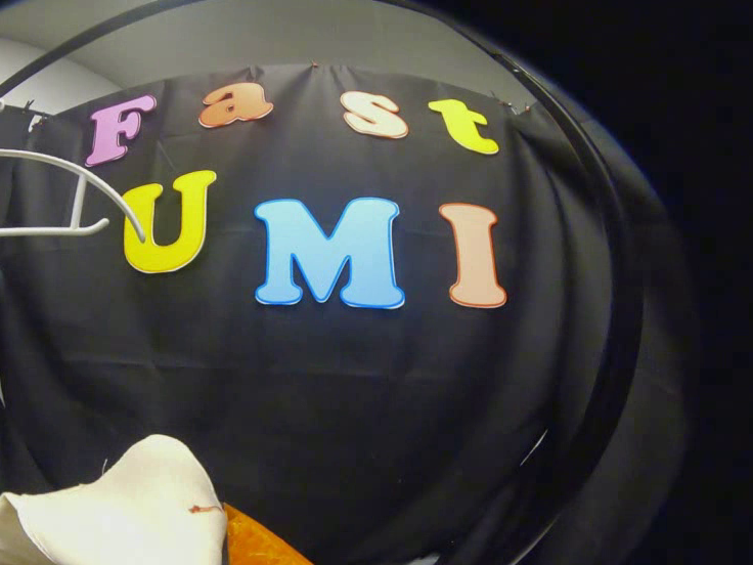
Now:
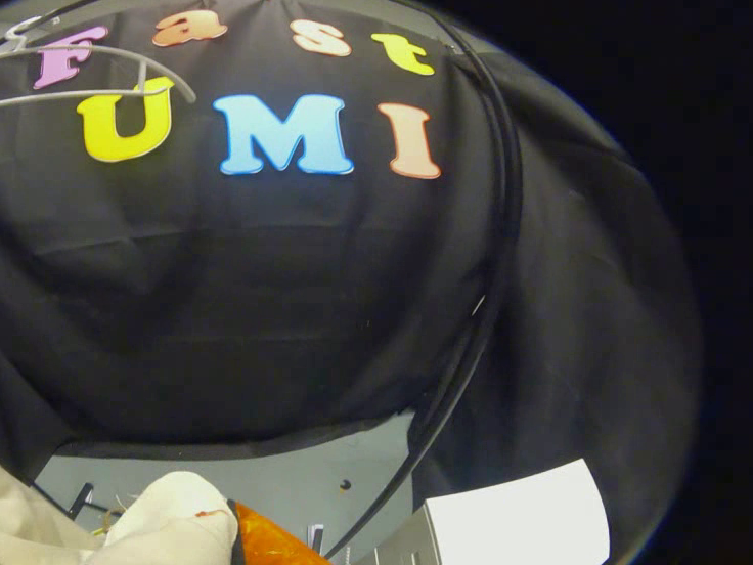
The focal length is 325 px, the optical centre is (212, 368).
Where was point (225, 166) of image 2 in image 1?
[261, 294]
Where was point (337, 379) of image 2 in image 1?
[357, 533]
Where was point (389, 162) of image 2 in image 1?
[447, 288]
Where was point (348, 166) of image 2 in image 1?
[398, 298]
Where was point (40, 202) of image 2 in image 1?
[75, 305]
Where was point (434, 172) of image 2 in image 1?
[499, 298]
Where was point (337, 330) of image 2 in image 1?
[364, 486]
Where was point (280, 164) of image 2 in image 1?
[321, 294]
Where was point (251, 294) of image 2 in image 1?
[272, 442]
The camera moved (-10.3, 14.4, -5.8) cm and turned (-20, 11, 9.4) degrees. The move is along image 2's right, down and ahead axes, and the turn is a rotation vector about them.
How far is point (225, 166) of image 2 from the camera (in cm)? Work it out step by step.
In image 1: (261, 294)
Lens distortion: too large to triangulate
Depth by eye ≈ 67.0 cm
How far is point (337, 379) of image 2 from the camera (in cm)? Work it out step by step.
In image 1: (357, 533)
Lens distortion: too large to triangulate
Depth by eye ≈ 107.0 cm
